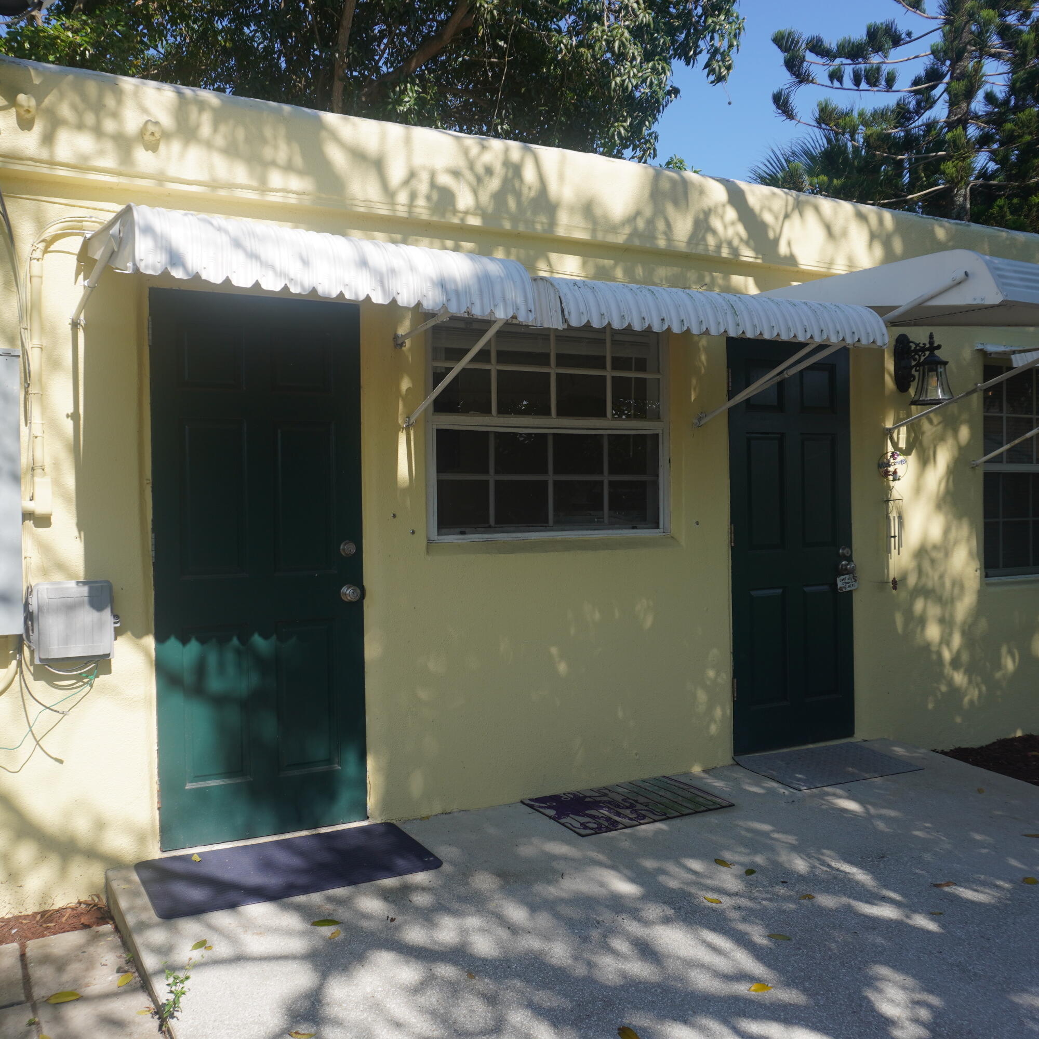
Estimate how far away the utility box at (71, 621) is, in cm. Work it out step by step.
Opposite edges: (28, 620), (114, 620)
Real size ≈ 29.1 cm
Size in pixels = 114 - 28 = 86 px
Focal length ≈ 1040 px
Depth = focal length × real size / size in pixels = 1040 × 29.1 / 86 = 351.9 cm
